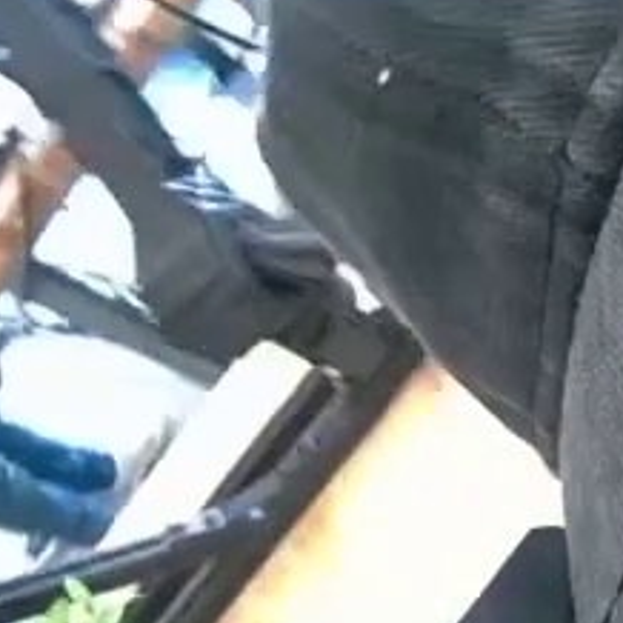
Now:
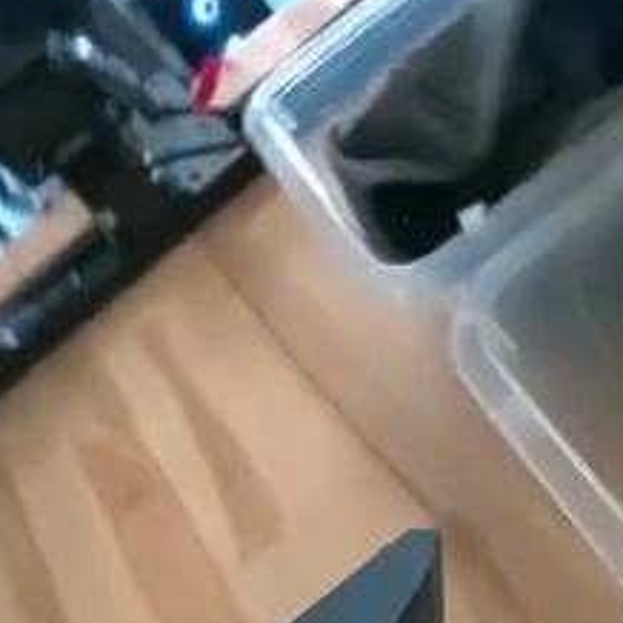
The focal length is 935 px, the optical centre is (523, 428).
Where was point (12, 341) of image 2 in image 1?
[260, 514]
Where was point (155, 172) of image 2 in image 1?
[369, 319]
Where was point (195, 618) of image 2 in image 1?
out of view
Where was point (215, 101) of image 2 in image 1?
hidden
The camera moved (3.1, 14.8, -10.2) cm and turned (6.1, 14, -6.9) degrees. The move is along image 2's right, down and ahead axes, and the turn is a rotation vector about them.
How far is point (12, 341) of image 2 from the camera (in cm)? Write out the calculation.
In image 1: (260, 514)
Lens distortion: small
Without the rotation = (260, 514) rotated by (-6.1, -14, 6.9) degrees = (-33, 580)
Disparity in y = 580 − 341 = 239 px
Pixels from centre = 580 − 428 = 152 px
Depth = (focal length × move down − pixels from centre × move ahead) / disparity = (935 × 14.8 − 152 × (-10.2)) / 239 = (13838 − (-1550.4)) / 239 = 15388.4 / 239 = 64.4 cm
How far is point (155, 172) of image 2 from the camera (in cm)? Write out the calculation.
In image 1: (369, 319)
Lens distortion: small
Without the rotation = (369, 319) rotated by (-6.1, -14, 6.9) degrees = (132, 382)
Disparity in y = 382 − 172 = 210 px
Pixels from centre = 382 − 428 = -46 px
Depth = (focal length × move down − pixels from centre × move ahead) / disparity = (935 × 14.8 − (-46) × (-10.2)) / 210 = (13838 − 469.2) / 210 = 13368.8 / 210 = 63.7 cm
